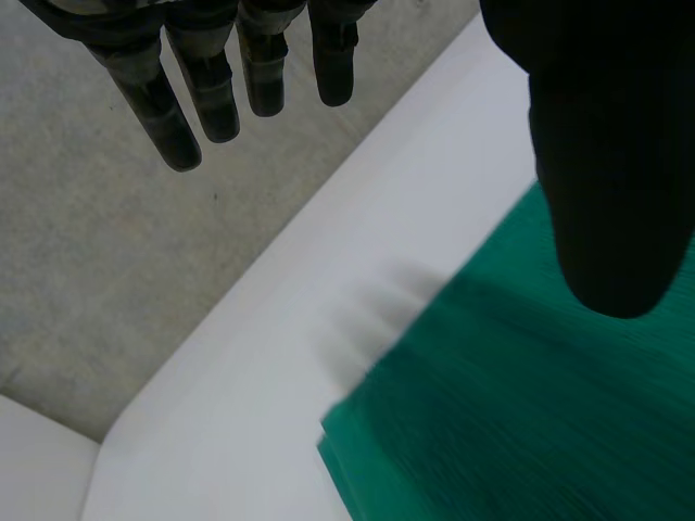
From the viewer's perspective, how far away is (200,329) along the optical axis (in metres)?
0.58

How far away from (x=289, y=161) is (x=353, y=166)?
0.09 metres

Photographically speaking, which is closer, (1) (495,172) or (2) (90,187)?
(1) (495,172)

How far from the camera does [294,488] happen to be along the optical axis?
0.27 metres

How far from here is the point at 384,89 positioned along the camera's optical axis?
0.64 m

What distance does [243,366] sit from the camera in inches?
16.87

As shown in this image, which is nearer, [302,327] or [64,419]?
[302,327]

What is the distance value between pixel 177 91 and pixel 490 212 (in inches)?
16.96

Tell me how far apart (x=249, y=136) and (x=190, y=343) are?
0.961 feet

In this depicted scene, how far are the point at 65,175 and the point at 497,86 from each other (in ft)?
1.66

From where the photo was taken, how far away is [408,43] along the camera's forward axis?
0.64 m

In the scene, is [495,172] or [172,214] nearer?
[495,172]

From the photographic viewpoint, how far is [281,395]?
0.35 metres

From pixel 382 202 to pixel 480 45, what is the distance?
289mm

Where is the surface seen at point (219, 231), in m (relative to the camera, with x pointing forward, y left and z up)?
(0.590, 0.178, 0.045)

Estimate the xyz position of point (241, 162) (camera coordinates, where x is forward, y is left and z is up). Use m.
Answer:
(0.582, 0.146, 0.139)

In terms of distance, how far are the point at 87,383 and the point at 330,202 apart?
1.329 feet

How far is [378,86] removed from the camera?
633 mm

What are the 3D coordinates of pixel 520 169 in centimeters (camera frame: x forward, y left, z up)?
(31.6, -12.8, 7.0)

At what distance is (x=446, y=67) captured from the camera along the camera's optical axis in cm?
59.3

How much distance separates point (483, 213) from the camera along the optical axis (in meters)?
0.31
